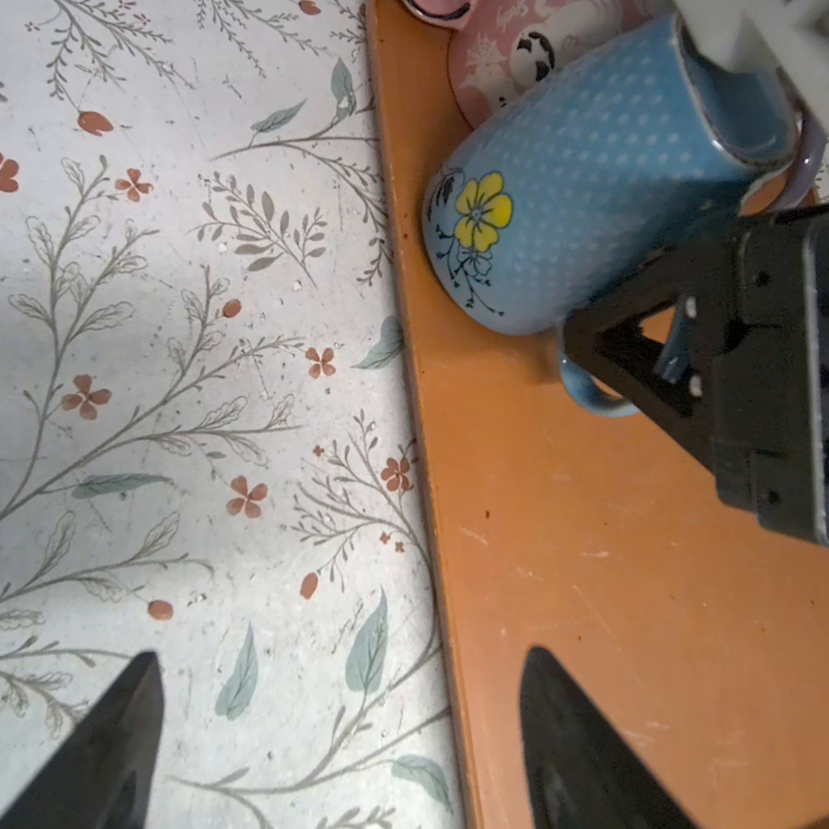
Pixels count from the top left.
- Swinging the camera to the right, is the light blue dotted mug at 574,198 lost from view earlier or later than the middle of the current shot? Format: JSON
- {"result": "later"}
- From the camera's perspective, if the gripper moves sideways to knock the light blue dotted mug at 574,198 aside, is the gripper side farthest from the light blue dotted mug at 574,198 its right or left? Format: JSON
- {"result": "left"}
